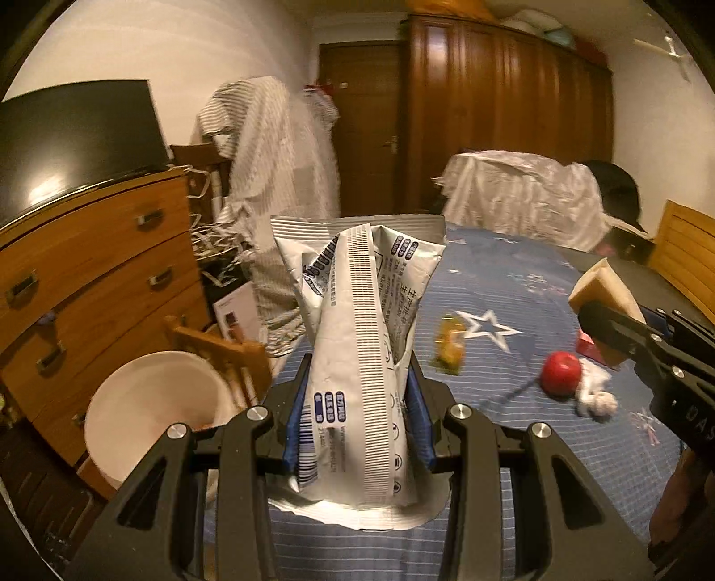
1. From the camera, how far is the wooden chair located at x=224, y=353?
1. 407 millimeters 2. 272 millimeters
1
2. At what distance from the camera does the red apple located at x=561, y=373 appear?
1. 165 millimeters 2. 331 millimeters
2
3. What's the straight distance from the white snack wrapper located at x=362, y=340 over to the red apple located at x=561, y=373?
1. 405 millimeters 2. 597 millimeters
1
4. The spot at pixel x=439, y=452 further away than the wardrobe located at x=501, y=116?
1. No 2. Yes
1
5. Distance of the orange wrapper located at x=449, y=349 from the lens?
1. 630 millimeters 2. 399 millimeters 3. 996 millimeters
2
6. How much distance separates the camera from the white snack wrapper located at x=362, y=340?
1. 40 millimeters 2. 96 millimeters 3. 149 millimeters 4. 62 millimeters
2
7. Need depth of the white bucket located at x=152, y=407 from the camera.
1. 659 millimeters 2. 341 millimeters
2
